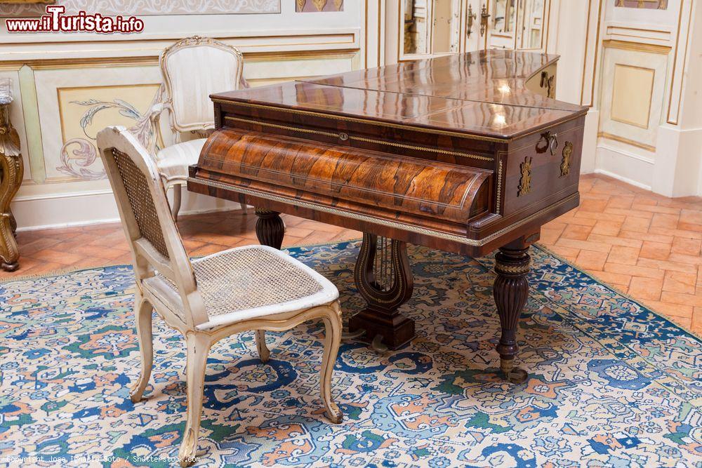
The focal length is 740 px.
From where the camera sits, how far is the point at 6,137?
392 centimetres

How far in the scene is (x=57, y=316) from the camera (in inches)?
135

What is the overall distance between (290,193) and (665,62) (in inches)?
147

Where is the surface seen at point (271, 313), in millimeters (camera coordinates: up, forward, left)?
(-246, 2283, 245)

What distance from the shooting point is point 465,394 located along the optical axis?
9.02 ft

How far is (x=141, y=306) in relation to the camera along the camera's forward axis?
258 cm

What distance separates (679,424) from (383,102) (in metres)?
1.56

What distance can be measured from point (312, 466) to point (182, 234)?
8.27ft

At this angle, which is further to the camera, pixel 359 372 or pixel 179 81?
pixel 179 81

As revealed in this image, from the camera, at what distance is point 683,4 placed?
507 centimetres

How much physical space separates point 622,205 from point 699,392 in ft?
8.52

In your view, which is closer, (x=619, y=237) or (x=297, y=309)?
(x=297, y=309)

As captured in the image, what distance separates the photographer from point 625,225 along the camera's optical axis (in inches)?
186

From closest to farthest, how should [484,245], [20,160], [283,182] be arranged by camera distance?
[484,245]
[283,182]
[20,160]

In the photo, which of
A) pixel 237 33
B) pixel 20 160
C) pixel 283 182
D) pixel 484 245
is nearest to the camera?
pixel 484 245

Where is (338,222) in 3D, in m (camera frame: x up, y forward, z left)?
(0.04, 2.60, 0.04)

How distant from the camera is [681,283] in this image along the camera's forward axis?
383 cm

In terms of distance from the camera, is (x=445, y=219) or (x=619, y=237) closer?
(x=445, y=219)

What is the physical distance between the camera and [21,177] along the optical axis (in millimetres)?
4031

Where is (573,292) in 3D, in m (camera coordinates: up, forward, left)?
(-0.29, 3.68, -1.10)

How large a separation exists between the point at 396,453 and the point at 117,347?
1366 millimetres

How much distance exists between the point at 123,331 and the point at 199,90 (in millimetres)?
1868

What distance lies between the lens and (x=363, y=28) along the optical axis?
5.04 metres
